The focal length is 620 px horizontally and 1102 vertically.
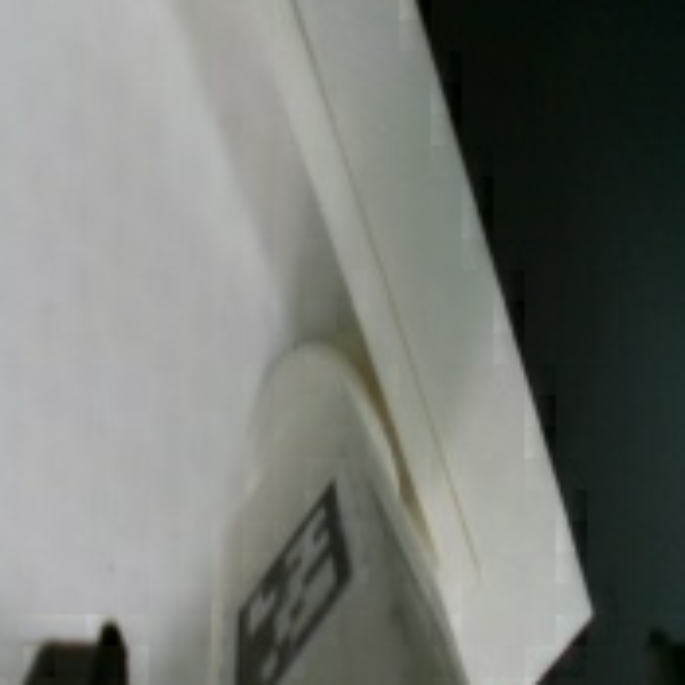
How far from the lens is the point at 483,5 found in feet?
0.494

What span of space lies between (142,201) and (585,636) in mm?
136

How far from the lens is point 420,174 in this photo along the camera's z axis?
12.4cm

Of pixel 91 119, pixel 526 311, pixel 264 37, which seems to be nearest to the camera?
pixel 264 37

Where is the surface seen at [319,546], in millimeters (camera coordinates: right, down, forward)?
(-4, 17, 92)

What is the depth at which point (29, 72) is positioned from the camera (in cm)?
13.7

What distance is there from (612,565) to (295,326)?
9.7 cm

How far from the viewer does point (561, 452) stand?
167mm

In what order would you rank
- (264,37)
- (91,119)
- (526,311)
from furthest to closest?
(526,311) → (91,119) → (264,37)

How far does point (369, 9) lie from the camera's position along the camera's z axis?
11.9 centimetres

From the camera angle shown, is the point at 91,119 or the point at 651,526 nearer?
the point at 91,119

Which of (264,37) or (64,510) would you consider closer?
(264,37)

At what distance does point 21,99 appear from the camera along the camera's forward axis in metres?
0.137

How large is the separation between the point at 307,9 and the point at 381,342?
0.130 feet

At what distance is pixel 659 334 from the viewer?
0.167 metres

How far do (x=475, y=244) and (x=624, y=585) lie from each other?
8.6 cm

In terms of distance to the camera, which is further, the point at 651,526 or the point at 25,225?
the point at 651,526

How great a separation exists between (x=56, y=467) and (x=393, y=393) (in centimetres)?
8.1

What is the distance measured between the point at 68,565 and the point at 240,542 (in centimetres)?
6.0

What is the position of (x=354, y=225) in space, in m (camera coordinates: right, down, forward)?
(0.002, -0.013, 0.124)

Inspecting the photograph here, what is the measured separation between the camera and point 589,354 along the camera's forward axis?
0.165 m

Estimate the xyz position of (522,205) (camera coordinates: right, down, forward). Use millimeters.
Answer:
(46, -20, 158)

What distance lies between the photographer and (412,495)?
13.7cm
